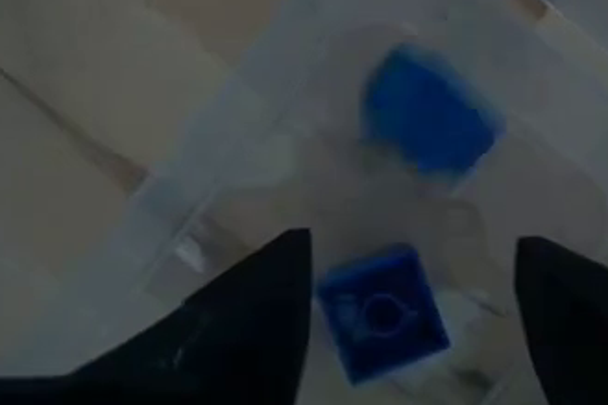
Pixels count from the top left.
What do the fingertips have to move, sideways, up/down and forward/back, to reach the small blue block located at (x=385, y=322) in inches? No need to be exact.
left 0 in, down 2 in and forward 2 in
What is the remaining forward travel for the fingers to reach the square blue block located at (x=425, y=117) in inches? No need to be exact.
~3 in
